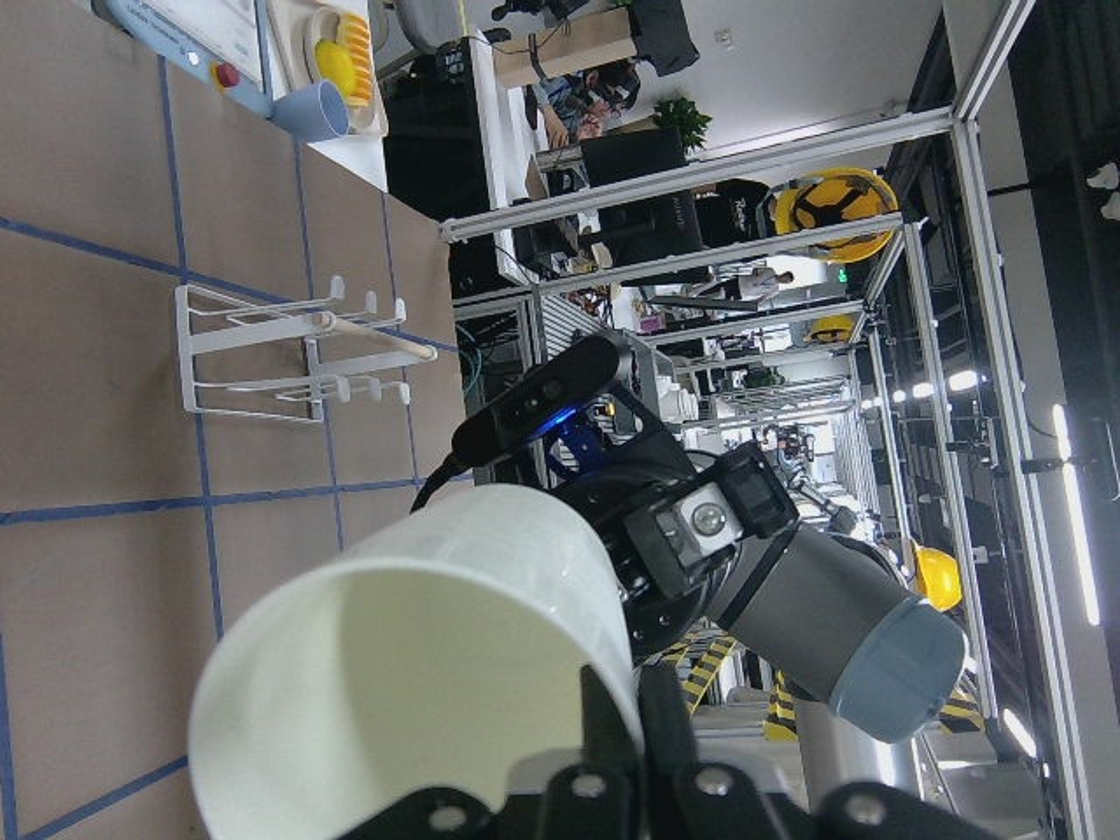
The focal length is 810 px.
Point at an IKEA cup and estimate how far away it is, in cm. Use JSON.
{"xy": [410, 665], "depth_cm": 21.2}
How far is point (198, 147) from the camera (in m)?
0.896
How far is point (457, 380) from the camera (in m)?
1.495
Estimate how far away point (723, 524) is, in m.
0.238
